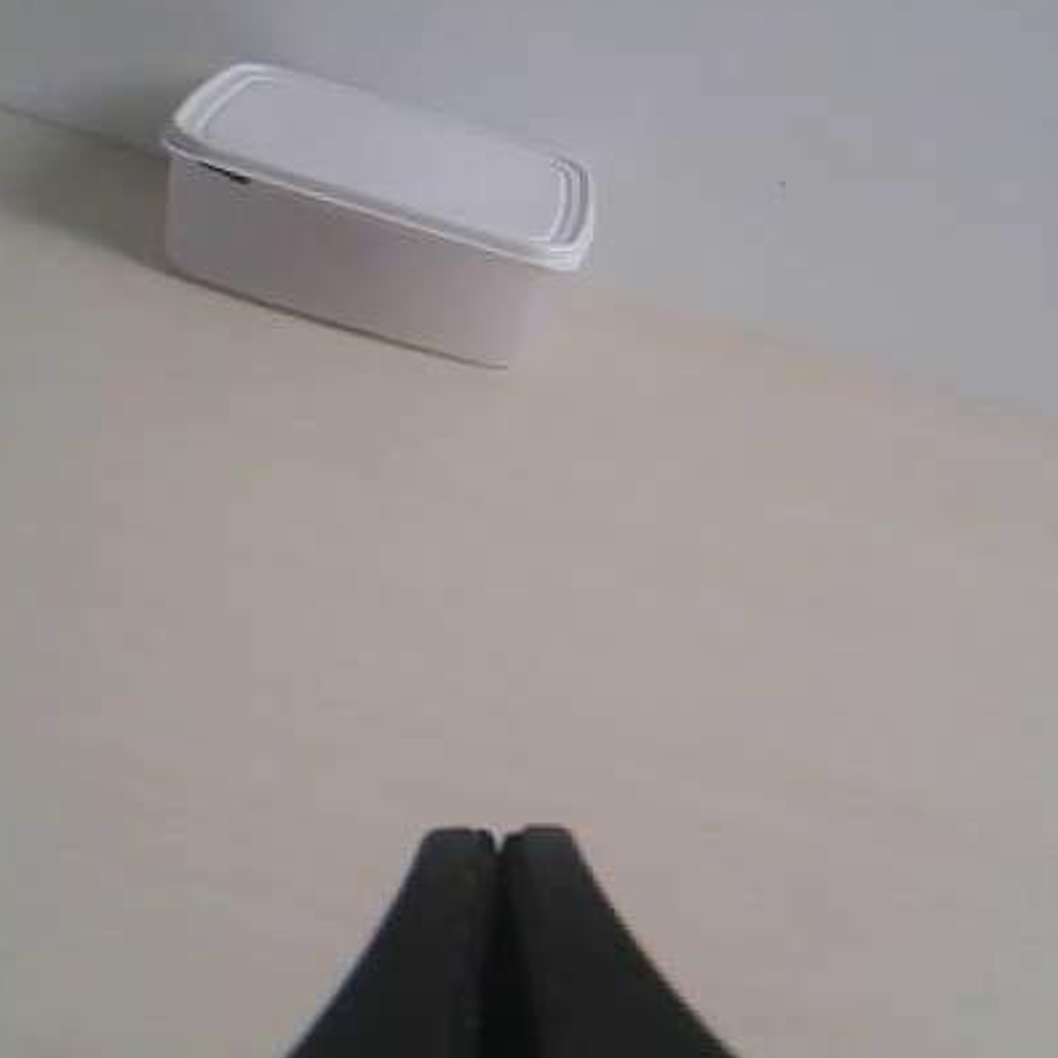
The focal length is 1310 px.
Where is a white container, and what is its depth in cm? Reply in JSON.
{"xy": [378, 215], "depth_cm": 54.8}
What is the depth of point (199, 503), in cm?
44.4
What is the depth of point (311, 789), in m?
0.35
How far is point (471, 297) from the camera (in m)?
0.57
